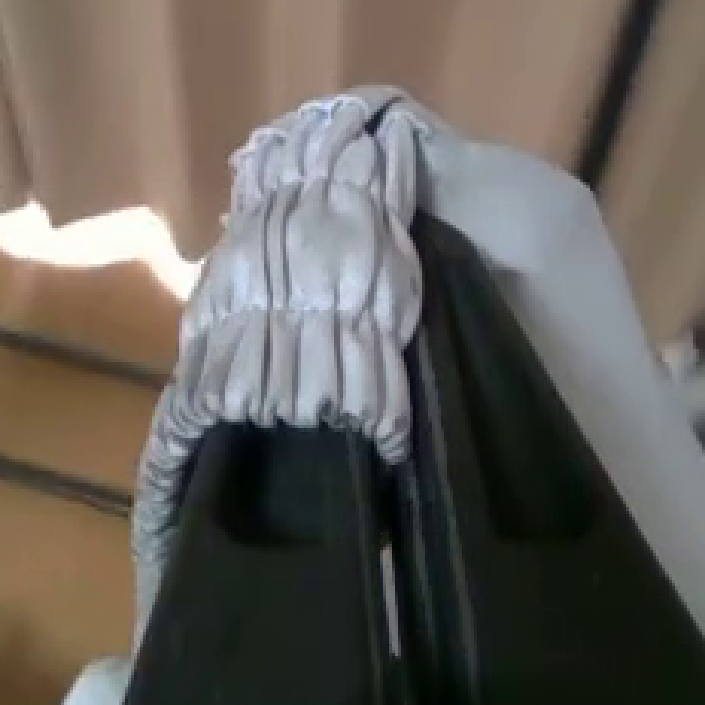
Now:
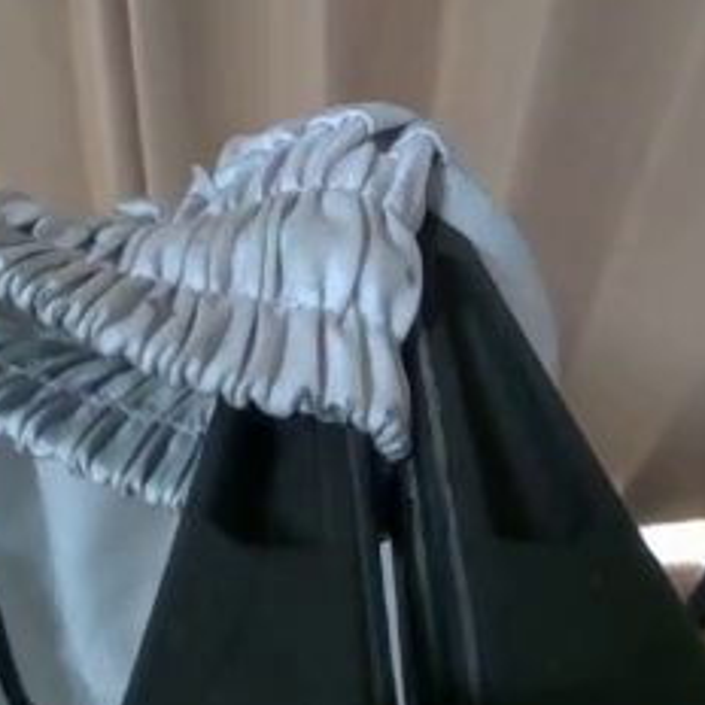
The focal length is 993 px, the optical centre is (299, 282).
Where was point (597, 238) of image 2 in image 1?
[441, 29]
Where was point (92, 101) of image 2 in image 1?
out of view
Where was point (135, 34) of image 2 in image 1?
out of view
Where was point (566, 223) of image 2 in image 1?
[412, 16]
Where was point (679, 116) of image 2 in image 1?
out of view
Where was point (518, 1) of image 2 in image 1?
out of view
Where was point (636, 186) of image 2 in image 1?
out of view
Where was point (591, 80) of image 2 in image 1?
out of view
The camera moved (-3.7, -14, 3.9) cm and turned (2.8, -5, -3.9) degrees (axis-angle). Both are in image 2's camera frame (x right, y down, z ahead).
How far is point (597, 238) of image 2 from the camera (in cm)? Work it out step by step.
Match in image 1: (441, 29)
Lens distortion: small
With the camera's turn undone = (441, 29) rotated by (-2.8, 5, 3.9) degrees = (544, 89)
Disparity in y = 89 - 238 = -149 px
Pixels from centre = 89 - 282 = -193 px
Depth = (focal length * move down - pixels from centre * move ahead) / disparity = (993 * (-14) - (-193) * 3.9) / (-149) = (-13902 - (-752.7)) / (-149) = -13149.3 / (-149) = 88.3 cm
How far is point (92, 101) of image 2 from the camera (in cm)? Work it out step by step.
Match in image 1: out of view, so can't triangulate
Depth: about 98.5 cm
